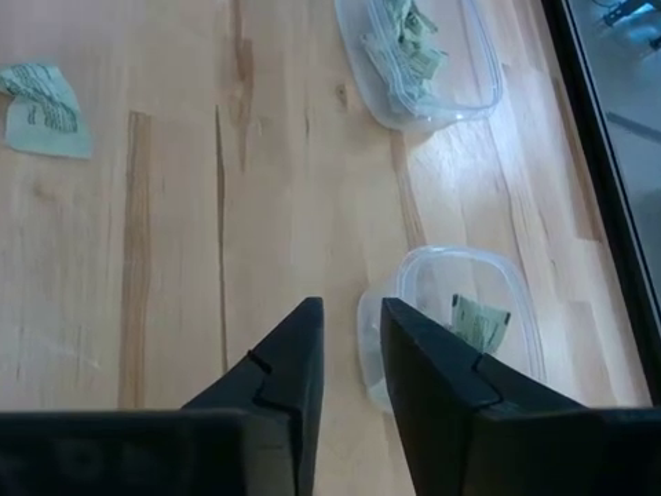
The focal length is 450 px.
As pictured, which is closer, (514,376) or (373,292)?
(514,376)

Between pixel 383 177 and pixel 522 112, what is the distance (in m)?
0.188

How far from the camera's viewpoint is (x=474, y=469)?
60 mm

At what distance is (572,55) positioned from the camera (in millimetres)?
453

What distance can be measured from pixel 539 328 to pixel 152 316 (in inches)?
10.40

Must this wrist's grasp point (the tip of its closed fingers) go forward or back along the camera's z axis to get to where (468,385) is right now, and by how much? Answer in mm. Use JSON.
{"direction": "back", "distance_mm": 44}

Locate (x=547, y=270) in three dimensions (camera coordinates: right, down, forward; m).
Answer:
(0.167, 0.017, 0.349)

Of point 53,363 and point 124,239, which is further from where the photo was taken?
point 124,239

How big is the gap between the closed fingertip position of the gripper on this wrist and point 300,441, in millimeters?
47

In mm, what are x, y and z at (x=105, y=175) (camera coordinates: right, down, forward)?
(-102, -33, 200)

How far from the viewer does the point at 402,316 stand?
0.095 metres

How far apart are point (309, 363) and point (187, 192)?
0.166 metres

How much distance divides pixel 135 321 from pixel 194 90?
125mm

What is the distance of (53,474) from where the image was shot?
0.118ft

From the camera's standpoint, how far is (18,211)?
179 mm

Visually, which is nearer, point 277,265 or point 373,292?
point 277,265

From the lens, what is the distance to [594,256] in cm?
38.8

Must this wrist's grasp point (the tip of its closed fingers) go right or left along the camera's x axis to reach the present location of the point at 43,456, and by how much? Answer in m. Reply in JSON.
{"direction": "left", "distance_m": 0.031}

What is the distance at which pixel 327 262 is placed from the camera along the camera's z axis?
0.248 m

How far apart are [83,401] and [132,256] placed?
0.062 metres

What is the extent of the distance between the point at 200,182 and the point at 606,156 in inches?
14.85

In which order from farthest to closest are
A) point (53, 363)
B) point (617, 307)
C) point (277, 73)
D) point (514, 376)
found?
point (617, 307) → point (277, 73) → point (53, 363) → point (514, 376)

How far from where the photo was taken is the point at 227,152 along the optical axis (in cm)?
23.6

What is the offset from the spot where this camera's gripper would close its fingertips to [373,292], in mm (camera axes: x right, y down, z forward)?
(17, 8, 149)

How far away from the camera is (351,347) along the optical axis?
0.792ft

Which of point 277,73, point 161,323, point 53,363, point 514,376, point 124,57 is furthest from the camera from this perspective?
point 277,73

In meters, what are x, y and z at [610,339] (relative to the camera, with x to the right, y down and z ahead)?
(0.226, 0.074, 0.365)
